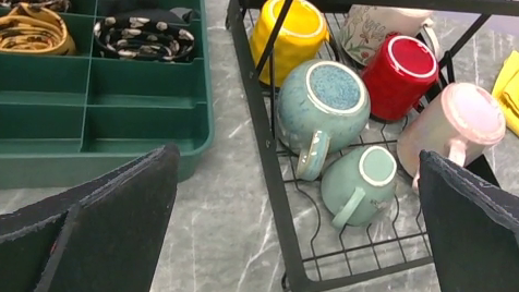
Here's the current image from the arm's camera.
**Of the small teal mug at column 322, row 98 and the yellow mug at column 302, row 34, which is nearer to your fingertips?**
the small teal mug

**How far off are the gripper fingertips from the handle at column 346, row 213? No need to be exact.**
321 millimeters

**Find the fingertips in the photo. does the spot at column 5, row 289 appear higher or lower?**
lower

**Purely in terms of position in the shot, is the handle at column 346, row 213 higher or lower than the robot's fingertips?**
lower

